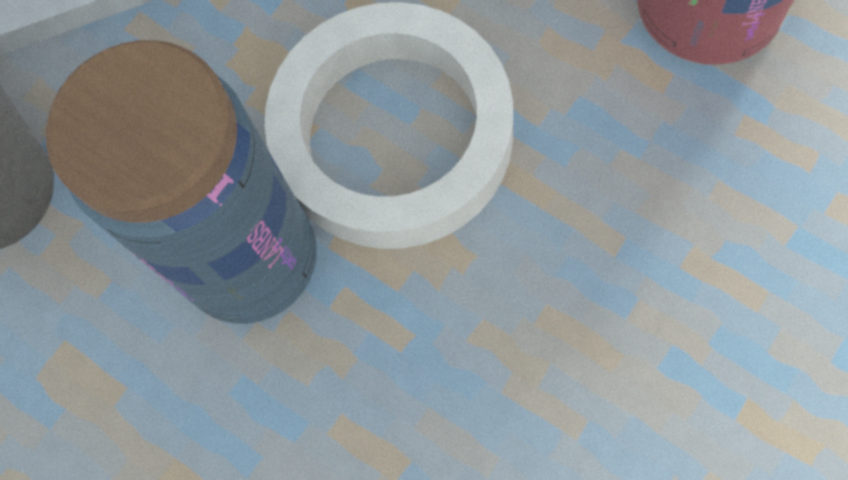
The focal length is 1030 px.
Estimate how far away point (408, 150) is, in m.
0.458
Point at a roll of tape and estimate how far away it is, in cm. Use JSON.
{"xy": [364, 47], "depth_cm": 45.8}
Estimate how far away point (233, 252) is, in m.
0.353
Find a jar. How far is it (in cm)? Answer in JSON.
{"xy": [181, 179], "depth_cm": 30.2}
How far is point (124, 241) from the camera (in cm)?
33.1
